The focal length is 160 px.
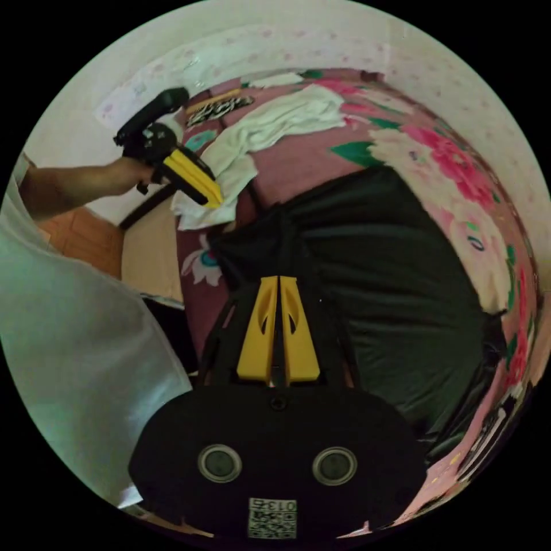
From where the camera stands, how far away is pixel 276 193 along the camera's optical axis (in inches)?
10.83

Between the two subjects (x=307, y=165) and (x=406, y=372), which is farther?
(x=307, y=165)

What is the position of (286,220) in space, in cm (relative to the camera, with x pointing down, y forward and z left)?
(-9.6, 24.9, -1.6)

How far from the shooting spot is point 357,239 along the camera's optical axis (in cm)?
22.8

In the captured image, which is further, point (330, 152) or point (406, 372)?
point (330, 152)

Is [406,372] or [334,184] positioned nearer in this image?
[406,372]

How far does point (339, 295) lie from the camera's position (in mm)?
214

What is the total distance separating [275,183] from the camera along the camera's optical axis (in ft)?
0.928

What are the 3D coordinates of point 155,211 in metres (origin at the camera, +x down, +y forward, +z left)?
(-0.774, 1.427, 1.390)

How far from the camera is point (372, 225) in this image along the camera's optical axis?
0.229 metres

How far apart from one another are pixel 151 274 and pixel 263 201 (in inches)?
59.31

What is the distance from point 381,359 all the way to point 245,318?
8.44 inches

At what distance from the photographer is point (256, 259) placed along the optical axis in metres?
0.246

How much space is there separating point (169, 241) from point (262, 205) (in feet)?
4.664

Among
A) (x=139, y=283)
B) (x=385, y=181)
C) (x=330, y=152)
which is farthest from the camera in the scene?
(x=139, y=283)

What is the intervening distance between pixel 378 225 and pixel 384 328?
16.3 cm

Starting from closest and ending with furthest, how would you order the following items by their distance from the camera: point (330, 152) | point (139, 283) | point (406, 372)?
point (406, 372) → point (330, 152) → point (139, 283)

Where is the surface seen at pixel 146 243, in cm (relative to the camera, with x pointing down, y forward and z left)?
(-37.7, 134.2, 137.6)

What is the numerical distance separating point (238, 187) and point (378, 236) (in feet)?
0.851

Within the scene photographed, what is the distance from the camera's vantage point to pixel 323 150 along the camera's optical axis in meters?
0.299

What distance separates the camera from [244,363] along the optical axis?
6.2 cm

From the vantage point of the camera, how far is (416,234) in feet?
0.700

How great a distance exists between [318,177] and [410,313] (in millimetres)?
291
